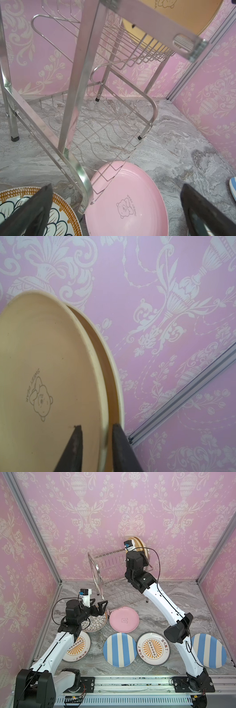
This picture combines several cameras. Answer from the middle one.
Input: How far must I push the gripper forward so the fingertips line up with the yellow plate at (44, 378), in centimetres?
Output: Roughly 5.7 centimetres.
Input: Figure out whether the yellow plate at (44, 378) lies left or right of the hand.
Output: Left.
